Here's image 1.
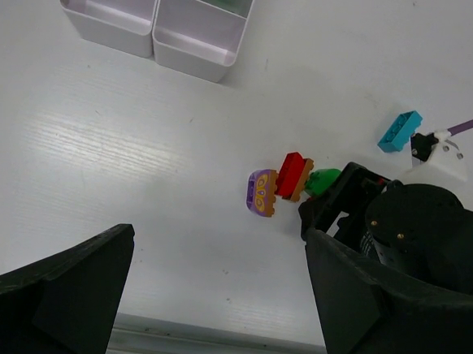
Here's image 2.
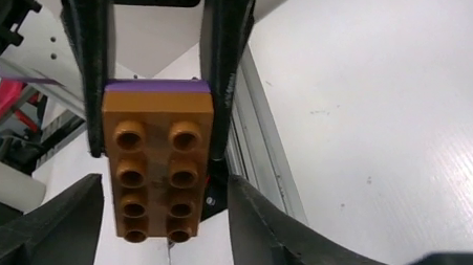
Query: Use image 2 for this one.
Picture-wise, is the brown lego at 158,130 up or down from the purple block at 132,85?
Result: Down
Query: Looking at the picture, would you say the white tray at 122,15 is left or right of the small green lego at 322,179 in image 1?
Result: Left
